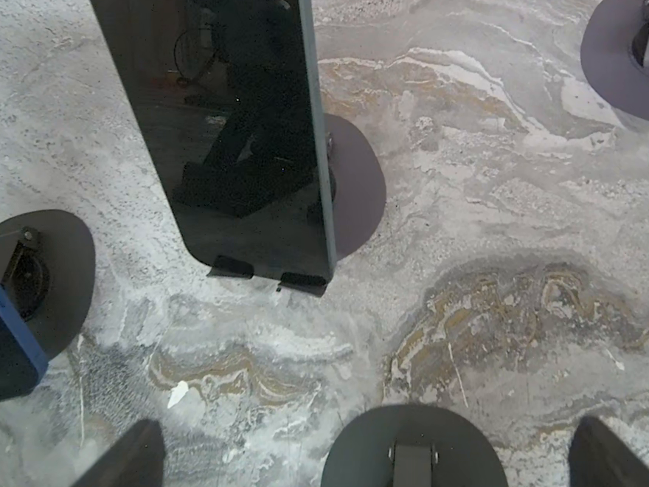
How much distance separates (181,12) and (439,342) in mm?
174

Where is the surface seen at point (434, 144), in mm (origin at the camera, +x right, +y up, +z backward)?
(61, 51, -263)

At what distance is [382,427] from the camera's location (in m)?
0.237

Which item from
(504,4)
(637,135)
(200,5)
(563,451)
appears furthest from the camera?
(504,4)

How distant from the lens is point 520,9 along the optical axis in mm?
270

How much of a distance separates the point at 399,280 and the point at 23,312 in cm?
20.0

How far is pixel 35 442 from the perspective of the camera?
27.5cm

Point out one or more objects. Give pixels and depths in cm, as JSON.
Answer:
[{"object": "dark round-based phone stand", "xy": [410, 457], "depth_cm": 22.3}]

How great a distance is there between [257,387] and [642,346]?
18.0 cm

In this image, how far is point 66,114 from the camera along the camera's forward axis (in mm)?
323

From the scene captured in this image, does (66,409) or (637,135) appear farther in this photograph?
(66,409)

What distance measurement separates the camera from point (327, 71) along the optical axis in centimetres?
28.9

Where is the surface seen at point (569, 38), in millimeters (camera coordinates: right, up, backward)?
(141, 109, -260)

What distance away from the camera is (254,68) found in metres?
0.152

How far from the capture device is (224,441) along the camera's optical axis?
9.99 inches

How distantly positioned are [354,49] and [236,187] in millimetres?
139

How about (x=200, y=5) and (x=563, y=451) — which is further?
(x=563, y=451)

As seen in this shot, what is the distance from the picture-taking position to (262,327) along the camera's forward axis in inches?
10.31
